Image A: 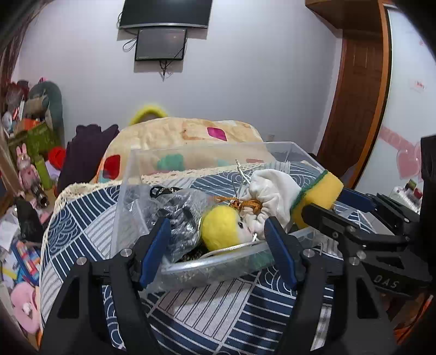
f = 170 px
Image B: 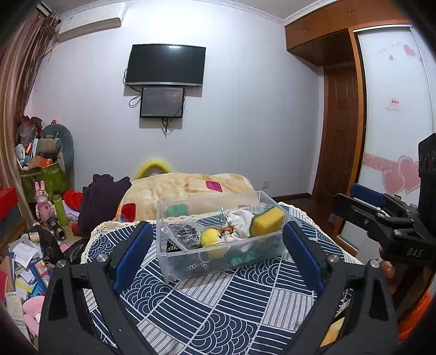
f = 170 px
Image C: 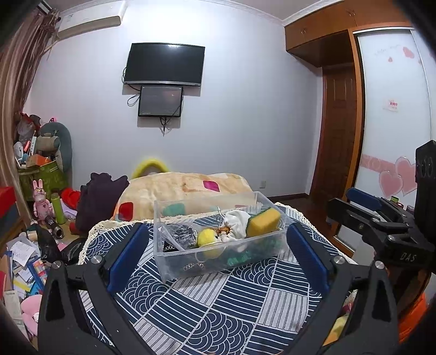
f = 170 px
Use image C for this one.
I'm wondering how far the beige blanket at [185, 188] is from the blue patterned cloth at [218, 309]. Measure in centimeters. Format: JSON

{"value_cm": 64.0}

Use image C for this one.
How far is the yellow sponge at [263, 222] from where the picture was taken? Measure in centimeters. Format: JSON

{"value_cm": 25.9}

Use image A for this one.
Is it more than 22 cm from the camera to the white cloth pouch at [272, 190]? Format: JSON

{"value": false}

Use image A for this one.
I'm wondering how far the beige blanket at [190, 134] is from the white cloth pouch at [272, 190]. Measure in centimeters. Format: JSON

{"value_cm": 55.5}

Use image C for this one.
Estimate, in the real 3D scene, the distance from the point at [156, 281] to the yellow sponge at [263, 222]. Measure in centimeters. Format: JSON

{"value_cm": 20.5}

